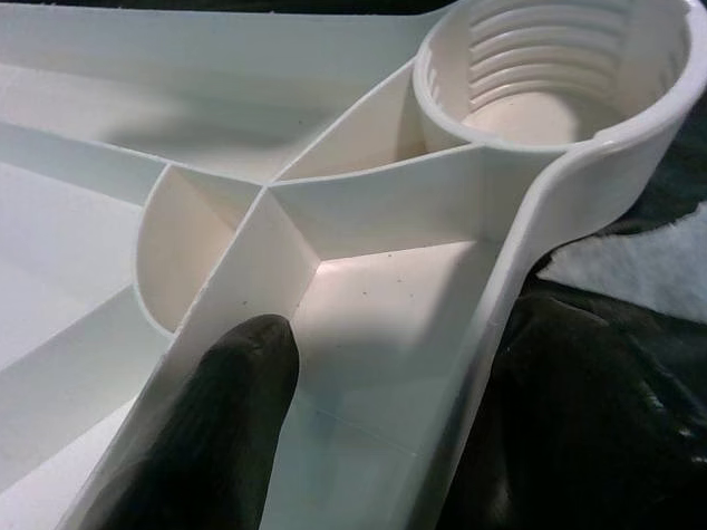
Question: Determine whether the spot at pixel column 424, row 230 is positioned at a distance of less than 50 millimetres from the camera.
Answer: No

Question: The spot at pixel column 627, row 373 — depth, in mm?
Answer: About 63 millimetres

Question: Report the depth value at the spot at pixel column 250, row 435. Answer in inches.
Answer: About 3 inches

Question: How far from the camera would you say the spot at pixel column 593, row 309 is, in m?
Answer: About 0.10 metres

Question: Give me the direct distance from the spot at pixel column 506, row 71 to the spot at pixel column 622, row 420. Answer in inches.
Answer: About 4 inches

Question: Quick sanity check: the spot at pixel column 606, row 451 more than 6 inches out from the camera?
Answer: No

